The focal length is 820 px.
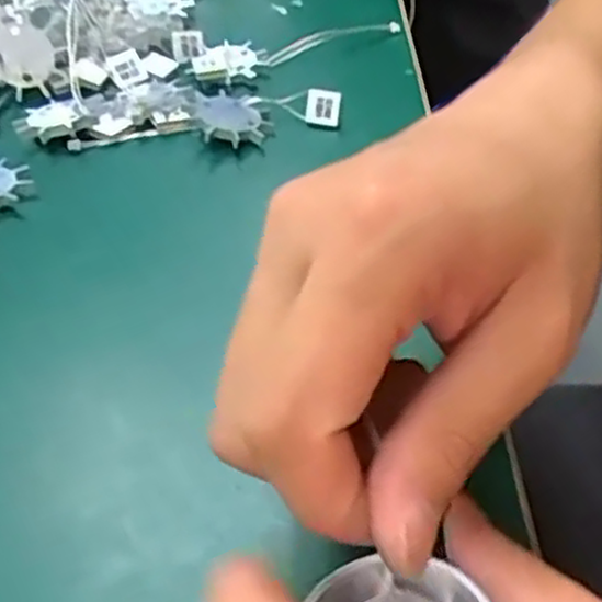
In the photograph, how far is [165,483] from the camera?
0.263 meters

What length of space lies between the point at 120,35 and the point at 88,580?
0.273m

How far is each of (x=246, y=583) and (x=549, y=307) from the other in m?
0.089

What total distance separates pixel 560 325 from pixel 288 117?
237 mm

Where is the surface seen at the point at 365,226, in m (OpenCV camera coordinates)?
(0.013, -0.015, 0.167)

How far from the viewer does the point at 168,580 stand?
0.782 feet

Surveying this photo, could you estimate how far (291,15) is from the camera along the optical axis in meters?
0.479

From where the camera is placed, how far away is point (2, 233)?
1.140ft

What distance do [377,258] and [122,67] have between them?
11.38 inches

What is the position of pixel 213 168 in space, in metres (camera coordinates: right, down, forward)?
(-0.037, -0.059, 0.375)

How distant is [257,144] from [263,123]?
14 millimetres

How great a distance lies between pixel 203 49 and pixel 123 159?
0.087m

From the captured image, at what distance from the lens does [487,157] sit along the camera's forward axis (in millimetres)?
182

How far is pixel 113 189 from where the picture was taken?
0.368m

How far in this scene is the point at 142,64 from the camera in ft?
1.382

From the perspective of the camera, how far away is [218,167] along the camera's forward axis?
374mm

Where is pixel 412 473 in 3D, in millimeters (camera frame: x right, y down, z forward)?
(24, 36, 171)

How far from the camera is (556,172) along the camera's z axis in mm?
194
